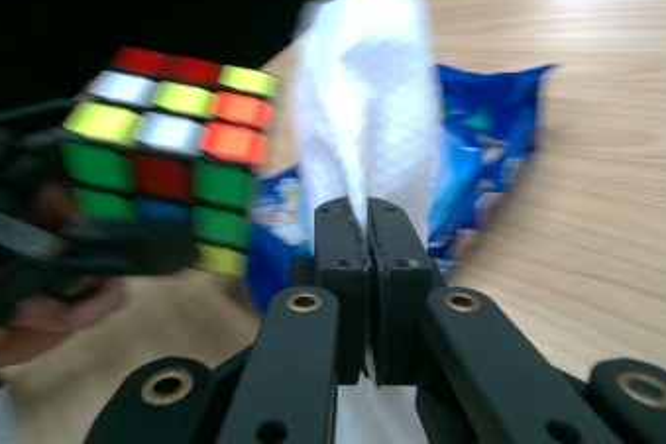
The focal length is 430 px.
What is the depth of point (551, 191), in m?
0.227
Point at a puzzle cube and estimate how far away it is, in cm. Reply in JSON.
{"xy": [164, 142], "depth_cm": 12.2}
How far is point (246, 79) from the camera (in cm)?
15.0
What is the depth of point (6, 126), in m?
0.183
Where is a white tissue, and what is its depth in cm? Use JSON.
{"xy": [364, 32], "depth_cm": 13.5}
